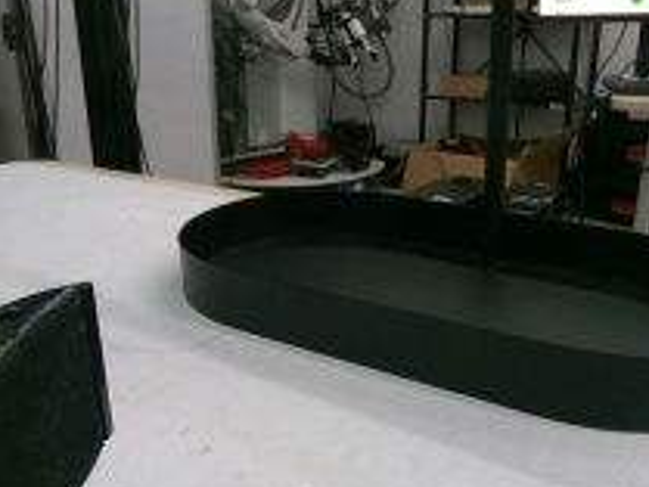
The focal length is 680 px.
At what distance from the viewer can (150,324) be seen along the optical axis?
12.64 inches

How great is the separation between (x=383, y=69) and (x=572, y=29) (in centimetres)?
96.6

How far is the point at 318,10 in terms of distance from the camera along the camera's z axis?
3300mm

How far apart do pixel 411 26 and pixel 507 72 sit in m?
3.236

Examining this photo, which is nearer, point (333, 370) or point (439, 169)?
point (333, 370)

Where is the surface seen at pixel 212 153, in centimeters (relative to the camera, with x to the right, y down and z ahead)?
(-45.8, -36.9, 284.3)

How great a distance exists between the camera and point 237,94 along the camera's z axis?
10.631 ft

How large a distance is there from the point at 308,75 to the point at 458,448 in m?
3.251

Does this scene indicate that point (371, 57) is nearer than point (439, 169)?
No

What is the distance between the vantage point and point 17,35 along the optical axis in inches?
59.45

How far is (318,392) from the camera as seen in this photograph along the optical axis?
0.843 ft

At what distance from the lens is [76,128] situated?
1.932m

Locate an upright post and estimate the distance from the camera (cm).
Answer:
[501,107], 35.5 cm

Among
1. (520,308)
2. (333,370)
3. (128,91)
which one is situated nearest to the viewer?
(333,370)

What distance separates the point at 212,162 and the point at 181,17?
0.578m

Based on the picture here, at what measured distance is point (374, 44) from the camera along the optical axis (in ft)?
11.286

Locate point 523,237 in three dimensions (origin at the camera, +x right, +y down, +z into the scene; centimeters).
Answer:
(11.3, -0.3, 38.1)

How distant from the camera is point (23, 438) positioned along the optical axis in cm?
7.5
